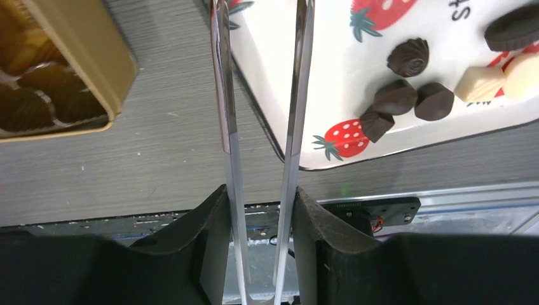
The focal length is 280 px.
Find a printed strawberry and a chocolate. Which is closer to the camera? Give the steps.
Printed strawberry: pixel (343, 142), depth ≈ 28.8 cm
Chocolate: pixel (409, 57), depth ≈ 20.0 cm
Depths: 20.0 < 28.8
Closer to the camera: chocolate
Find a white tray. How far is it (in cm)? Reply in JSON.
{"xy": [351, 72], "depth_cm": 22.4}
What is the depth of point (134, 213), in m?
0.406
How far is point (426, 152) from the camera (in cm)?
30.9
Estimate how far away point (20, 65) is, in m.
0.167
